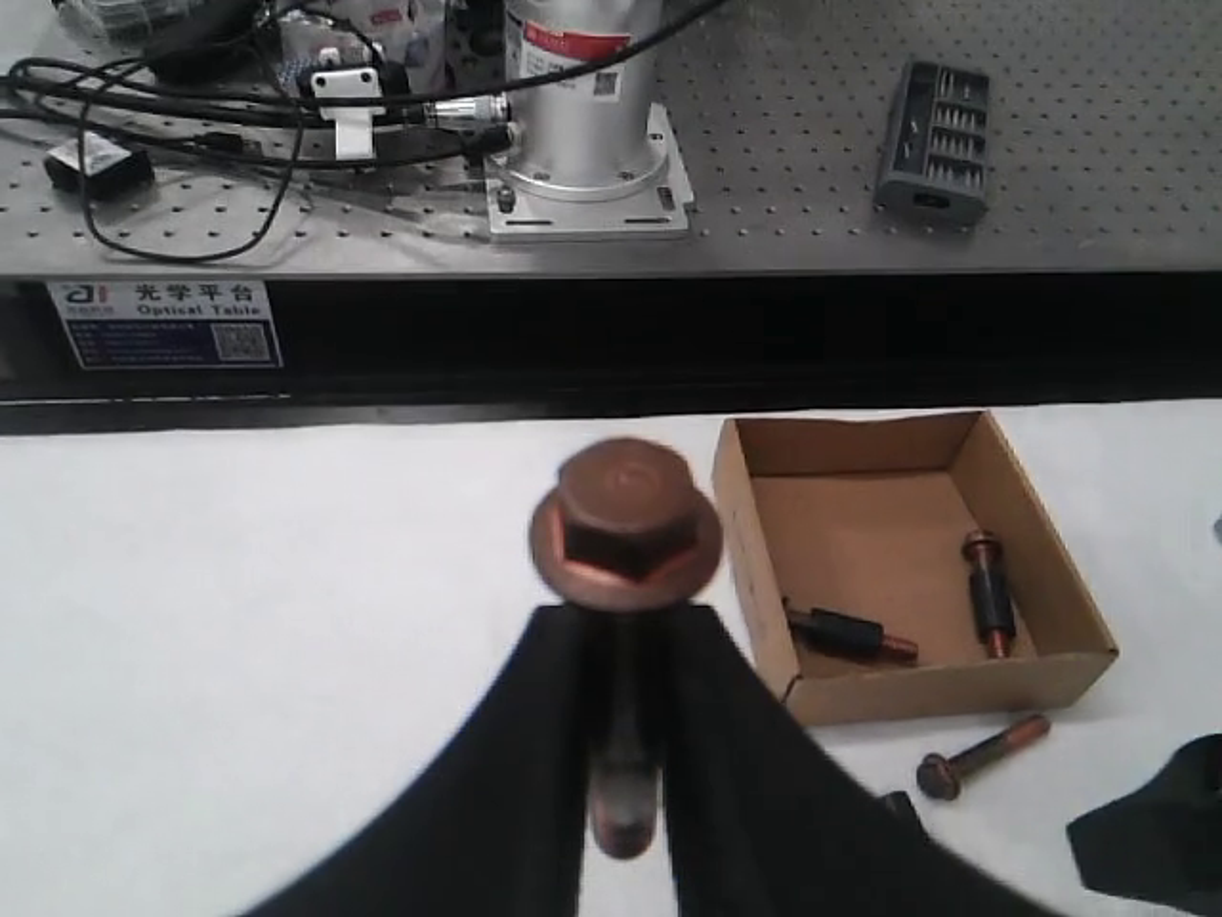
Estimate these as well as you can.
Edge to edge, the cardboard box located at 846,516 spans 15.7 cm.
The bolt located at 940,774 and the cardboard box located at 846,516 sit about 15.0 cm from each other.
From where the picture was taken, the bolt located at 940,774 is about 41.0 cm away.
